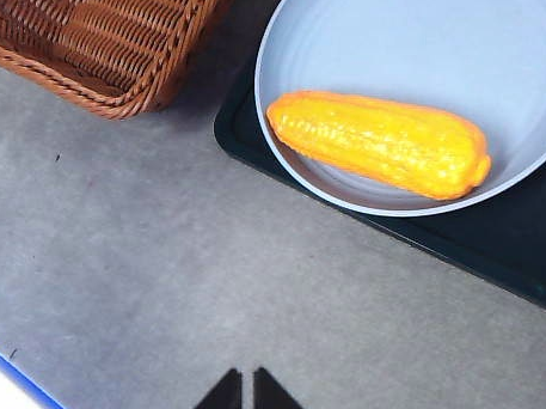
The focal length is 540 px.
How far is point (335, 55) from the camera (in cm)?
36.9
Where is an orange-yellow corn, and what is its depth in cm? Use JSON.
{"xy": [379, 145], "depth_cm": 30.1}
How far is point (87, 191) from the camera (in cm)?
42.4
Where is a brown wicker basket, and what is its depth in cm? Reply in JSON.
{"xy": [93, 41], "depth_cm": 43.9}
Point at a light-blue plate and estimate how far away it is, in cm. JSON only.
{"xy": [474, 41], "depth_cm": 33.8}
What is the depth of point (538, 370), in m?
0.29
